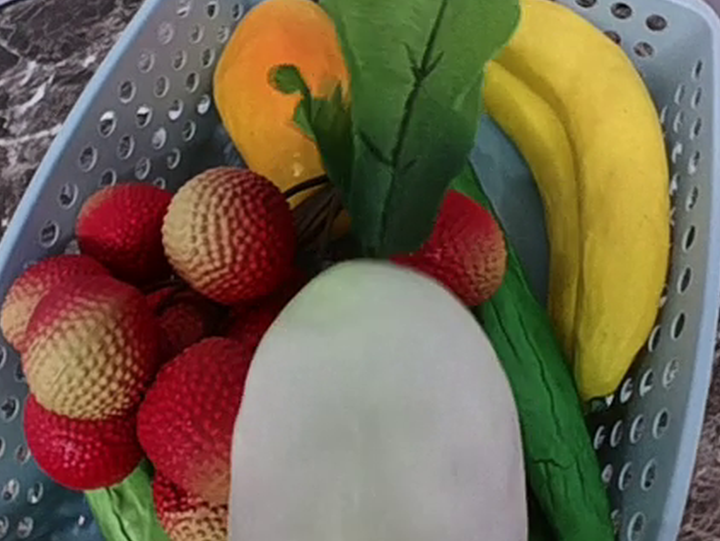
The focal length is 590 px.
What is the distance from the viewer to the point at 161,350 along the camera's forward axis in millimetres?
138

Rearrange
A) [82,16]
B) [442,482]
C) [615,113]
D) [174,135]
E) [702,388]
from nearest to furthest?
[442,482], [702,388], [615,113], [174,135], [82,16]

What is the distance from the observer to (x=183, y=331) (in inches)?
6.25

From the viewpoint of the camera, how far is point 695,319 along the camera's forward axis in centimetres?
14.4

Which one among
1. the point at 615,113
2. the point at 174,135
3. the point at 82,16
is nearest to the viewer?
the point at 615,113

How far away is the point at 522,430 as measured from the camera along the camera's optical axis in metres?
0.153

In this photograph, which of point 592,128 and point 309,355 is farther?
point 592,128

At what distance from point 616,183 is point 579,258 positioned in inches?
1.05

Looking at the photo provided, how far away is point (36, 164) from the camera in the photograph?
275mm

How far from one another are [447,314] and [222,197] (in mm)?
70

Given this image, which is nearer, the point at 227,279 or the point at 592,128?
the point at 227,279

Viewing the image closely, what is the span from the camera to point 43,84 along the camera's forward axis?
0.972 ft

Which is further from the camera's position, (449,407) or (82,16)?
(82,16)

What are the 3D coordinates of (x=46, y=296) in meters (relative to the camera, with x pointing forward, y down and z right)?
(0.134, 0.006, -0.079)

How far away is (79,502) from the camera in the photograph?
0.207 m

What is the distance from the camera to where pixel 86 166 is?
0.187 metres

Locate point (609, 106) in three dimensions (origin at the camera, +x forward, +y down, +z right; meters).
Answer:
(0.177, -0.055, 0.082)

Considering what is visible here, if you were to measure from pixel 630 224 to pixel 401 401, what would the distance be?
11.0 cm

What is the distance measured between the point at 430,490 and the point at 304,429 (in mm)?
23

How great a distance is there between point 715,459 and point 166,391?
211 mm

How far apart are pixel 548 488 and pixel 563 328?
0.191ft

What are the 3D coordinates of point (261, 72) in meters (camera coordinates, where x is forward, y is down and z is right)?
(0.215, -0.076, -0.038)

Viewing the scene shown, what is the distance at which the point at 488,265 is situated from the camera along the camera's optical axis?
157 millimetres
